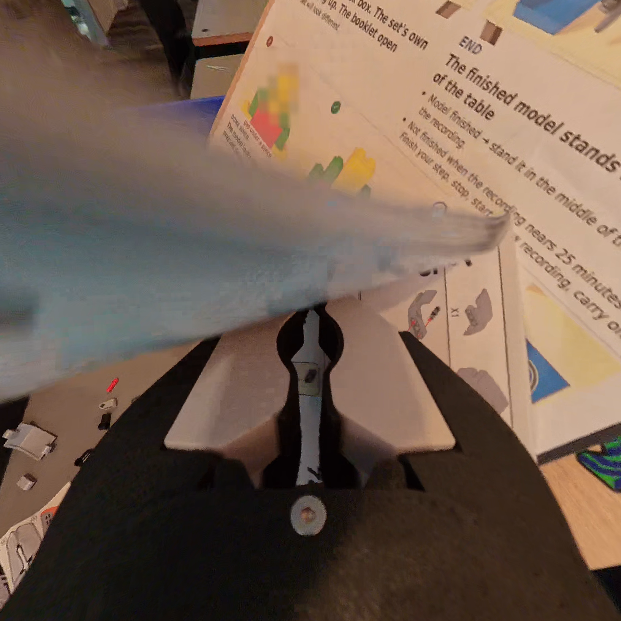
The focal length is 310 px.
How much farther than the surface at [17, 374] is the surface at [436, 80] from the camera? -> roughly 62mm
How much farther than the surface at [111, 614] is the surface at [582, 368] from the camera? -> roughly 56mm
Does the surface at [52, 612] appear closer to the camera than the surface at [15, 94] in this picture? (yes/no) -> yes
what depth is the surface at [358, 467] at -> roughly 75mm
